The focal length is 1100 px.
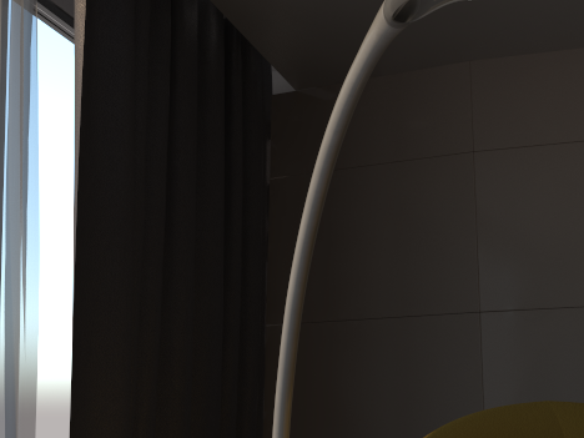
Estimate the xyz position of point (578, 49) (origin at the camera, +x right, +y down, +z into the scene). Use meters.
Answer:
(1.22, -0.72, 4.64)

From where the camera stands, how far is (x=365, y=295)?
4.89 meters

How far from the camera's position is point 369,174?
4963 mm

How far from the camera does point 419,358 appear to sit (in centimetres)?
471

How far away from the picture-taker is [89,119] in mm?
3473

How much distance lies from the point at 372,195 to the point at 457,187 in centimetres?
41

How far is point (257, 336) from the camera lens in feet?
15.7

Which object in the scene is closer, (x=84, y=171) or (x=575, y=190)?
(x=84, y=171)

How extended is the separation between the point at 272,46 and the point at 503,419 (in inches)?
82.9

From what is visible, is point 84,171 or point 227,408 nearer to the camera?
point 84,171

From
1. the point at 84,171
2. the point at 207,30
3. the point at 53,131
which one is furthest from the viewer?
the point at 207,30

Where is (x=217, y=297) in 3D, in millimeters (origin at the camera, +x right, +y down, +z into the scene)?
(-291, 311, 4346)

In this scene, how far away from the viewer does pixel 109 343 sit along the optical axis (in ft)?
11.1

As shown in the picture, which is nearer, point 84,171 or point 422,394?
point 84,171

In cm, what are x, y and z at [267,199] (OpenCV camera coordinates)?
(-11, -9, 520)

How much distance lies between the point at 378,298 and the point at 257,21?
53.0 inches

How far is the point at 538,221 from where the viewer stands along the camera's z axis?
458cm

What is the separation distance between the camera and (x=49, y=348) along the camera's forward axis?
397 cm

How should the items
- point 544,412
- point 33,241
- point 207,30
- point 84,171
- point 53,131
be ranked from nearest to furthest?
point 544,412
point 84,171
point 33,241
point 53,131
point 207,30

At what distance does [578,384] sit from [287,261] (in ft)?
4.78

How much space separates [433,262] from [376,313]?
0.35 m

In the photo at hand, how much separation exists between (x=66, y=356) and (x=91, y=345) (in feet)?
2.62

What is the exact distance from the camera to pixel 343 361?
4891 millimetres
